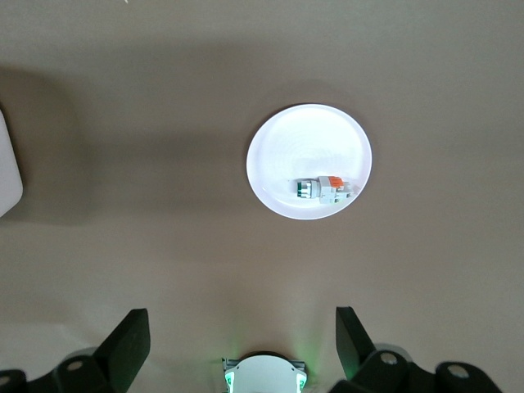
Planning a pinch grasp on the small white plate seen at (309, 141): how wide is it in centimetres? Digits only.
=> 18.7
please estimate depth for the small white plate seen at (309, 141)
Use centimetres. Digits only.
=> 46.9
